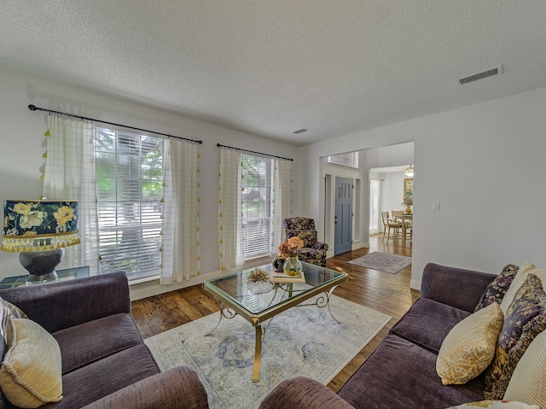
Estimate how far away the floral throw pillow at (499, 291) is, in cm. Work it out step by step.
Opposite edges: (474, 312), (519, 267)
True size: about 41.6 cm
Size in pixels = sqrt((519 - 474)^2 + (312 - 267)^2) = 64 px
Focal length: about 210 px
Distance = focal length * true size / size in pixels = 210 * 41.6 / 64 = 136.5 cm
